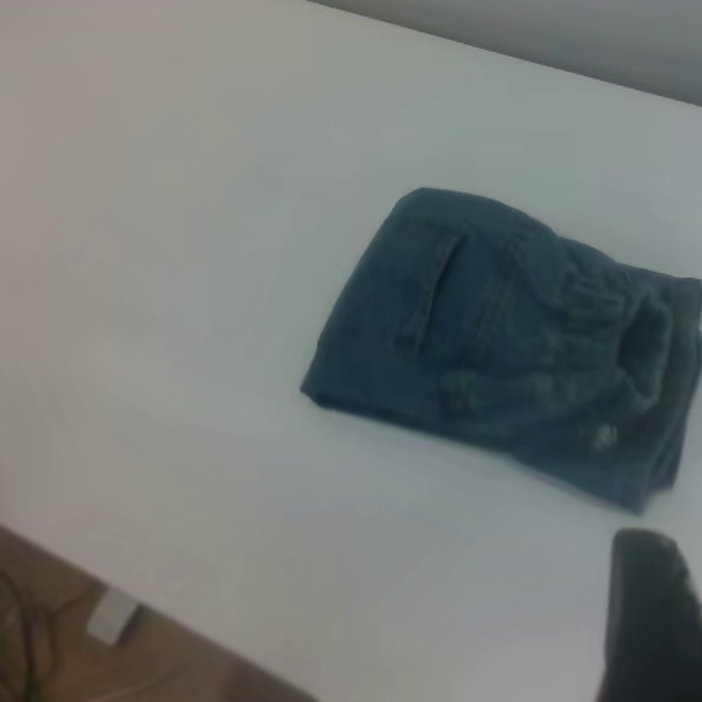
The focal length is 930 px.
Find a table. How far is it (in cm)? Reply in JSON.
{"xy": [174, 199], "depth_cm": 82.5}
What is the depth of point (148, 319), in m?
0.758
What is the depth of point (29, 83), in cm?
92.0
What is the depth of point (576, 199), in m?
0.778
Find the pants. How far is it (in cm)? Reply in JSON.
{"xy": [478, 338], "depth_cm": 66.6}
